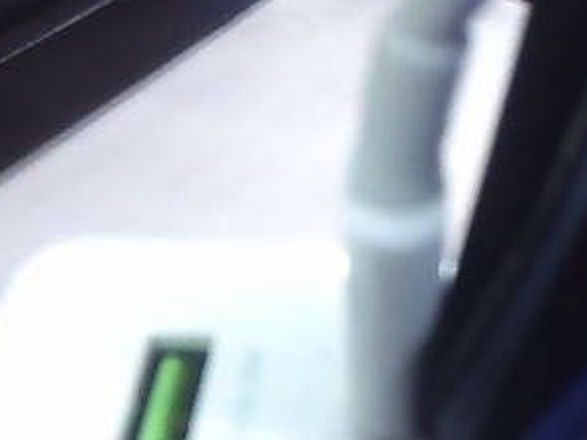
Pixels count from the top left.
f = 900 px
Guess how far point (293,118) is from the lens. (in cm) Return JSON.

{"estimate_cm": 27.3}

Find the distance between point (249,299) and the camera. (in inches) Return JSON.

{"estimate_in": 3.2}

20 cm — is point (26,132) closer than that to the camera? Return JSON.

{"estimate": false}

